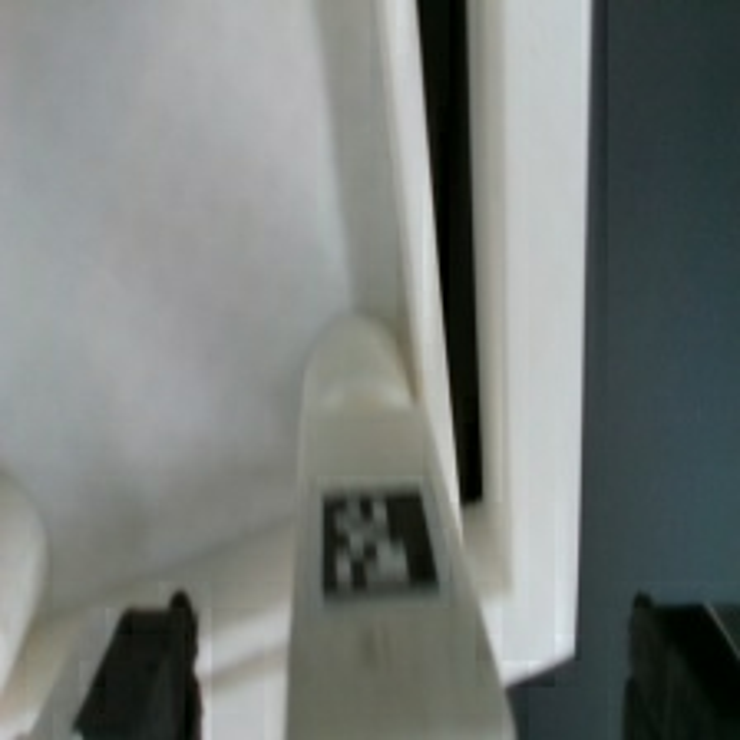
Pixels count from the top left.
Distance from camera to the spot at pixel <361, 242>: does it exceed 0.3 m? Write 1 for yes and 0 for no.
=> 0
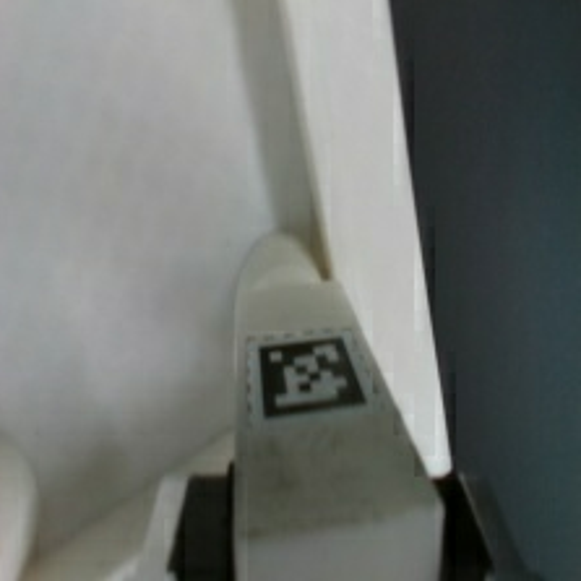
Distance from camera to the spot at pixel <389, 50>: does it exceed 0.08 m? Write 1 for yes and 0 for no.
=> 1
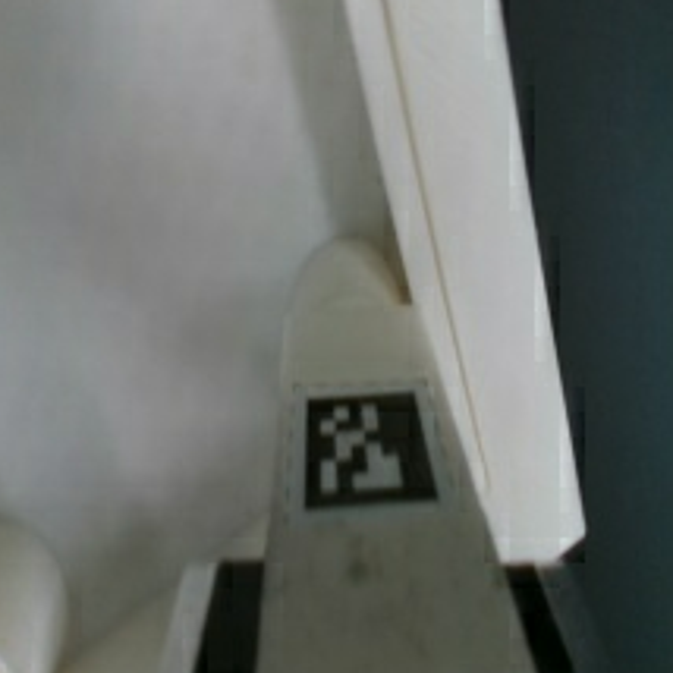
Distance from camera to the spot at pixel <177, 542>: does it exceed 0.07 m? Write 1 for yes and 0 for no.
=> 1
